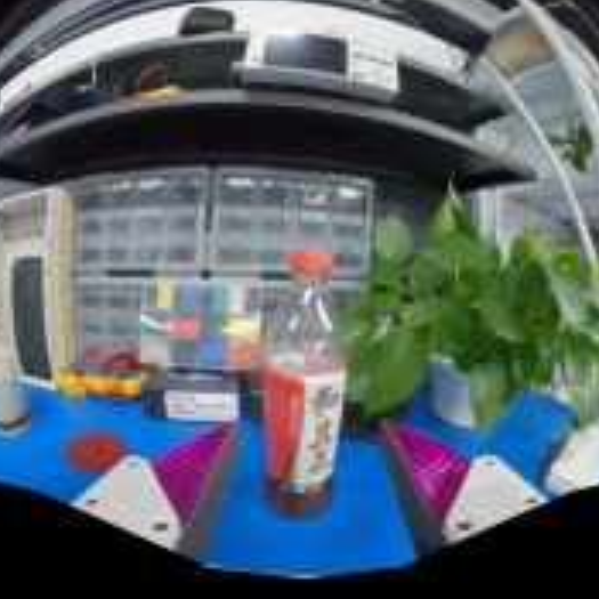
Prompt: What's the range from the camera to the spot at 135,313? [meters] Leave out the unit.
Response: 0.537

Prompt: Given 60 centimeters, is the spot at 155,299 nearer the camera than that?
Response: yes

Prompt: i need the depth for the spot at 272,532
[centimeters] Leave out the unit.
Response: 19.1

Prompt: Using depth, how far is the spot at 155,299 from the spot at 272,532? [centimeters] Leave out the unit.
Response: 36.6

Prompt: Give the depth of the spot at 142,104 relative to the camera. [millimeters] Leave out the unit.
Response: 332

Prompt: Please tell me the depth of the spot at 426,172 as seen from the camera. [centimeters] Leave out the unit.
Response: 62.8

